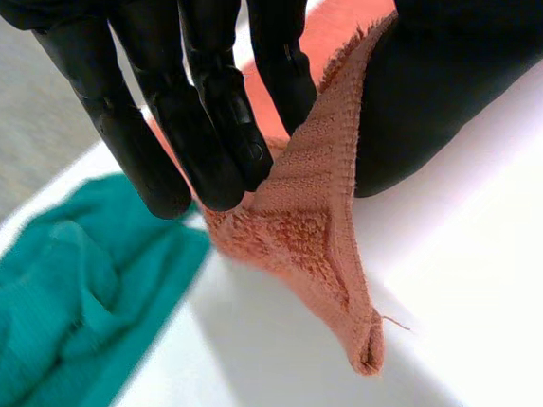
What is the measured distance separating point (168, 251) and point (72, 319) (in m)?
0.077

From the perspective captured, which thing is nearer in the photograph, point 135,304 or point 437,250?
point 437,250

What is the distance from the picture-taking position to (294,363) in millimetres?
186

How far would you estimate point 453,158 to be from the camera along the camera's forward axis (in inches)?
8.57

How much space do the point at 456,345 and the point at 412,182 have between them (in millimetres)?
95

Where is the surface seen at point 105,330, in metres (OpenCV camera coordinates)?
(-0.105, 0.081, 0.230)

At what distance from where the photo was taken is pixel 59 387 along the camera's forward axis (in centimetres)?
22.7

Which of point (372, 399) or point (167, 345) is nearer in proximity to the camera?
point (372, 399)

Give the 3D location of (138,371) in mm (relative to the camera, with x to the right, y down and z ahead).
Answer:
(-80, 101, 218)

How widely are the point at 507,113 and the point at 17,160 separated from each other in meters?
0.588

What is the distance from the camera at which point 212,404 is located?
18.8 cm

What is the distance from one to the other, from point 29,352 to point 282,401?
0.170 meters

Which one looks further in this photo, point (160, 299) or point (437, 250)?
point (160, 299)

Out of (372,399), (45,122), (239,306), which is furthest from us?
(45,122)

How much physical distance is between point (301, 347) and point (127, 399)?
10.7 centimetres

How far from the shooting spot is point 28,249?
0.339 metres

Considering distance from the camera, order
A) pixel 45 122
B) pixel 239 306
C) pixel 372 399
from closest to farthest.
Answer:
pixel 372 399, pixel 239 306, pixel 45 122

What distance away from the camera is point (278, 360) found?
190mm

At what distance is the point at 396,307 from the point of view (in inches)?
7.07

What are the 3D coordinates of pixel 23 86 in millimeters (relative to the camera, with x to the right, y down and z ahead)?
(-332, -156, 490)

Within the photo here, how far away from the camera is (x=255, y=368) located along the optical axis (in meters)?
0.192

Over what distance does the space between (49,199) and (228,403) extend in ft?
1.477

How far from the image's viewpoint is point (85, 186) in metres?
0.410
